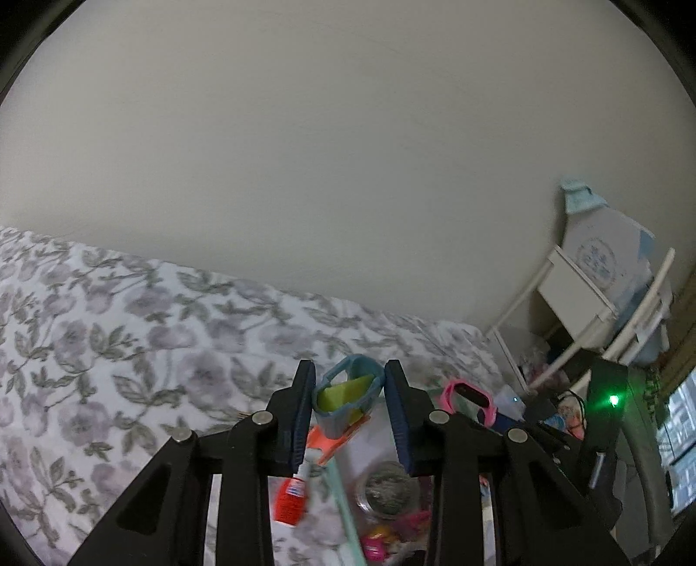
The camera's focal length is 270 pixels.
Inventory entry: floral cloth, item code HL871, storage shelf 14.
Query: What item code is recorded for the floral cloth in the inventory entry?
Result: The item code recorded for the floral cloth is HL871.
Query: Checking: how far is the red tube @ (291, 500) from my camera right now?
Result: The camera is 19.3 centimeters from the red tube @ (291, 500).
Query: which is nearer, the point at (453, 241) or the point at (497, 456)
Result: The point at (497, 456) sits closer.
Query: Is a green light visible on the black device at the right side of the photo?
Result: Yes, it is.
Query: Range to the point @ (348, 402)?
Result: Close to 10.2 centimeters.
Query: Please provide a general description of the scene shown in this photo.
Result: A black two-fingered gripper is positioned above a surface covered with a white cloth bearing a grey and purple floral pattern, with a light blue object between its fingertips. Below it are a red bottle and a tray of assorted items, including a round clear container. A plain pale wall fills the background, and a white rack holding various items stands at the right.
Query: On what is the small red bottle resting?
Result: On the floral-patterned cloth.
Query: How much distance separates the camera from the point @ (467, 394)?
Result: It's roughly 23.6 centimeters from the lens.
